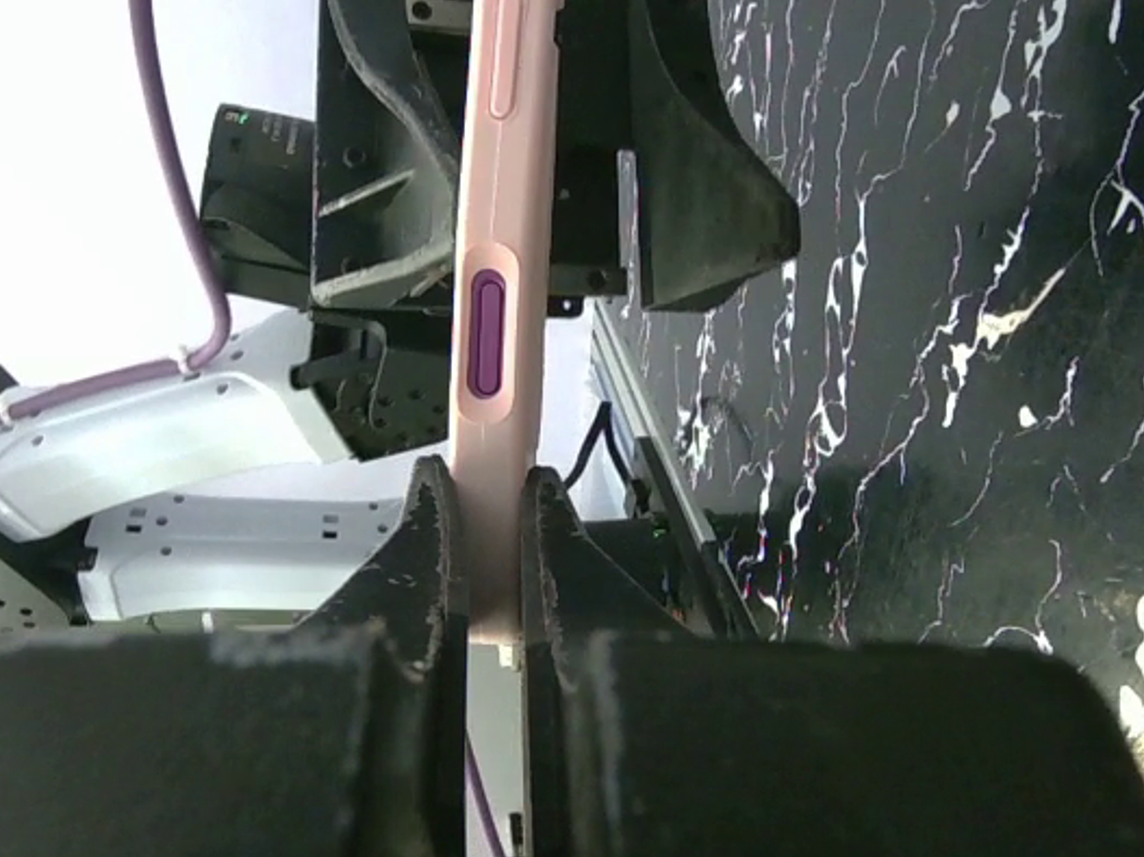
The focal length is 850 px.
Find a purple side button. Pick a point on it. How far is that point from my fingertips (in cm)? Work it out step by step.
Where the fingertips would meet: pixel (497, 476), depth ~ 14.9 cm
Purple side button: pixel (487, 289), depth ~ 12.5 cm
Ahead = object depth - fingertip depth = 12.5 - 14.9 = -2.4 cm
Right of the fingertips ~ -0.1 cm
Down from the fingertips ~ -3.0 cm
Total distance = sqrt(ahead**2 + right**2 + down**2) = sqrt((-2.4)**2 + (-0.1)**2 + (-3.0)**2) = 3.8 cm
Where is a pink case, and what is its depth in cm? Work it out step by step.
Pixel: (511, 94)
Opposite edges: (458, 234), (549, 240)
Span in the image = sqrt((549 - 458)**2 + (240 - 234)**2) = 91 px
Real span ~ 1.3 cm
Depth = focal length * real span / span in the image = 850 * 1.3 / 91 = 12.1 cm
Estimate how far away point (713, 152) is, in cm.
20.4
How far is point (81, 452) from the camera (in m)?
0.379
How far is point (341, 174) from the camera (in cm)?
22.4
